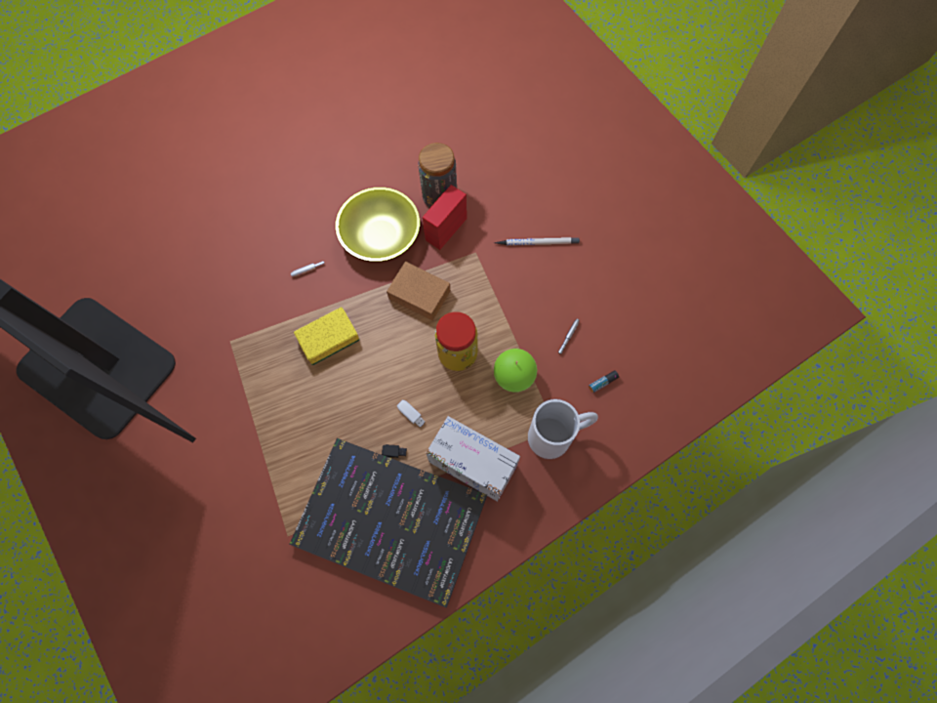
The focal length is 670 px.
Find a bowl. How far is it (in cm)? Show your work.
Position in the image: (378, 225)
Edges: (336, 224), (418, 224)
Apparent size = 418 - 336 = 82 px
Actual size ≈ 14.1 cm
Depth = focal length × actual size / apparent size = 670 × 14.1 / 82 = 115.2 cm
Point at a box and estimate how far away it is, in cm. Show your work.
Position in the image: (472, 458)
Edges: (435, 438), (508, 478)
Apparent size = √((508 - 435)² + (478 - 438)²) = 83 px
Actual size ≈ 12.2 cm
Depth = focal length × actual size / apparent size = 670 × 12.2 / 83 = 98.5 cm
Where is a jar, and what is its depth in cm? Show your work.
Position in the image: (456, 341)
Edges: (435, 341), (476, 341)
Apparent size = 476 - 435 = 41 px
Actual size ≈ 6.1 cm
Depth = focal length × actual size / apparent size = 670 × 6.1 / 41 = 99.7 cm
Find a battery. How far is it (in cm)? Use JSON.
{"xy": [603, 381], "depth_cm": 106.2}
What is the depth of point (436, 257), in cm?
115.7
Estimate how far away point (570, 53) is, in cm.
130.8
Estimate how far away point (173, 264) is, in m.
1.158
